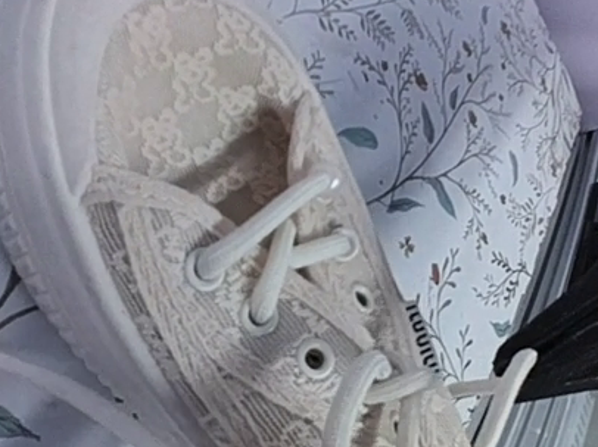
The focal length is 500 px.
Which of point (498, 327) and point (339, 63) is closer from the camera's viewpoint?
point (339, 63)

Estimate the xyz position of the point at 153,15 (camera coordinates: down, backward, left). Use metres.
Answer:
(-0.047, -0.104, 0.033)

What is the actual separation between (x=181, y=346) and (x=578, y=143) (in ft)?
1.682

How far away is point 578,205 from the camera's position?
428 mm

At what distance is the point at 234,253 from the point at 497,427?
0.072 meters

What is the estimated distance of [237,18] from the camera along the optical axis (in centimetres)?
12.0

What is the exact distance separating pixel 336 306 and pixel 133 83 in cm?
6.8

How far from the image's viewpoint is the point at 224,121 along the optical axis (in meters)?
0.133

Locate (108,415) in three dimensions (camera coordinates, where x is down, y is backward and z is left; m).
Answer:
(0.050, -0.120, 0.051)

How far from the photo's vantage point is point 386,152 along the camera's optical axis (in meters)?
0.234

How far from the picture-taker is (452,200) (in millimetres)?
268

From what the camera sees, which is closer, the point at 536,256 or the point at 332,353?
the point at 332,353

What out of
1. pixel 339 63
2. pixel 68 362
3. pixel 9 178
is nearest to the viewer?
pixel 9 178

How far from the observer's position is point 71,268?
0.309 ft

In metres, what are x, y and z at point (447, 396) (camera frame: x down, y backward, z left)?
(0.047, -0.126, -0.040)

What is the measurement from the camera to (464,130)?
0.957 feet

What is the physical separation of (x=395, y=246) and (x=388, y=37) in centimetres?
11.5

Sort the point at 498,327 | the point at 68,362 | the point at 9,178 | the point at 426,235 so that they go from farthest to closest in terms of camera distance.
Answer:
the point at 498,327 → the point at 426,235 → the point at 68,362 → the point at 9,178

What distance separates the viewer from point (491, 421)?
10.5 centimetres

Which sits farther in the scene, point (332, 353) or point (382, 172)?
point (382, 172)

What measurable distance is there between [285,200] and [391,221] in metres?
0.125

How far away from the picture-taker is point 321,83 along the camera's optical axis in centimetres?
21.2

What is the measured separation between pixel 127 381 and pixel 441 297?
17.9 cm
